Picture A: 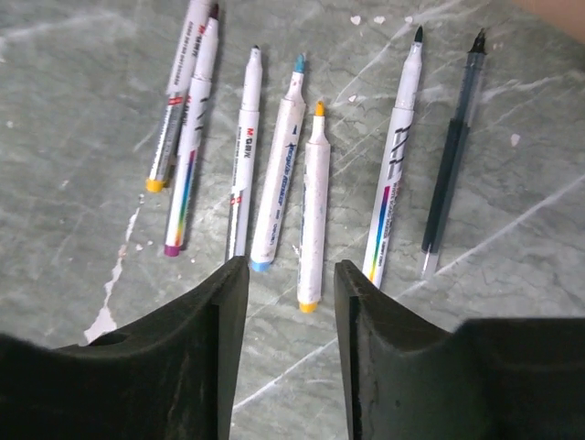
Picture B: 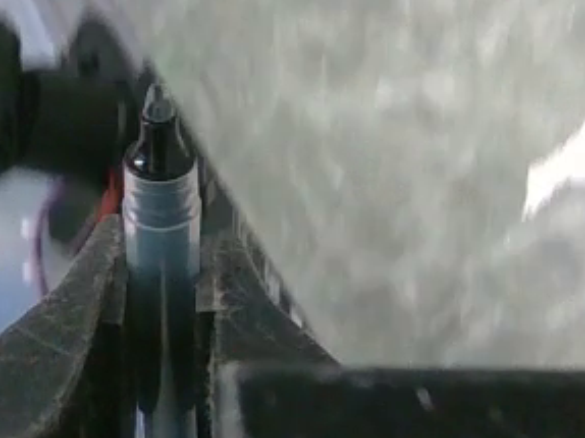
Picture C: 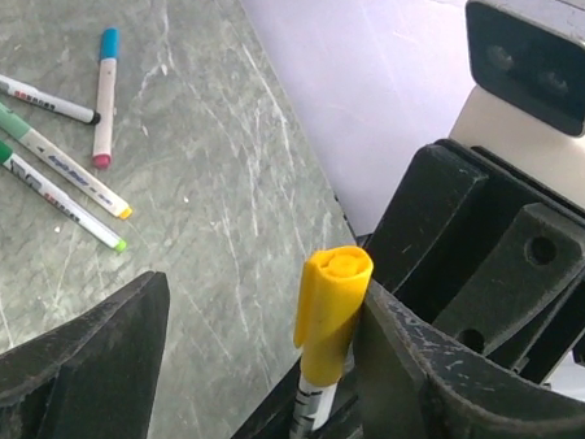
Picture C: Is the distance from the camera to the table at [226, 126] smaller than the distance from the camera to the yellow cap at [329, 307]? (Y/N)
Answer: N
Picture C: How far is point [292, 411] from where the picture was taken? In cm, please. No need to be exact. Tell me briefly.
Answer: The distance from the camera to point [292, 411] is 16 cm.
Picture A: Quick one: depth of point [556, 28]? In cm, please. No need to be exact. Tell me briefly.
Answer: Point [556, 28] appears at a camera distance of 17 cm.
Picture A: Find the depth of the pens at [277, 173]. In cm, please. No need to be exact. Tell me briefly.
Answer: The estimated depth of the pens at [277, 173] from the camera is 20 cm.
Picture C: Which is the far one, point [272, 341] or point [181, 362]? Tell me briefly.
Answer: Of point [272, 341] and point [181, 362], the one with the larger depth is point [272, 341].
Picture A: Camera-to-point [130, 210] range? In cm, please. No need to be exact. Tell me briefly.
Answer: Relative to the camera, point [130, 210] sits at a depth of 24 cm.
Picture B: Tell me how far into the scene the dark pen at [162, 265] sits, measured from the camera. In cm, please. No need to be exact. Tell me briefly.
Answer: The dark pen at [162, 265] sits 11 cm from the camera.
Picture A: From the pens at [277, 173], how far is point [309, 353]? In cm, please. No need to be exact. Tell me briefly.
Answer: The Euclidean distance from the pens at [277, 173] to point [309, 353] measures 11 cm.
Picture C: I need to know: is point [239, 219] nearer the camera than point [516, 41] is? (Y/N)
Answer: N
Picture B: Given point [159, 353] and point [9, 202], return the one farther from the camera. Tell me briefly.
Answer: Seen from the camera, of point [159, 353] and point [9, 202] the further one is point [9, 202].
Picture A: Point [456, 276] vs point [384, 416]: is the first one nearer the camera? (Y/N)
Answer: N
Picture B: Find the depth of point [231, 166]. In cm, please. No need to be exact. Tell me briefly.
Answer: Seen from the camera, point [231, 166] lies at a depth of 44 cm.
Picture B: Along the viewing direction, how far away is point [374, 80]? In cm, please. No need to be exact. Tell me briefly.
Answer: The estimated depth of point [374, 80] from the camera is 37 cm.
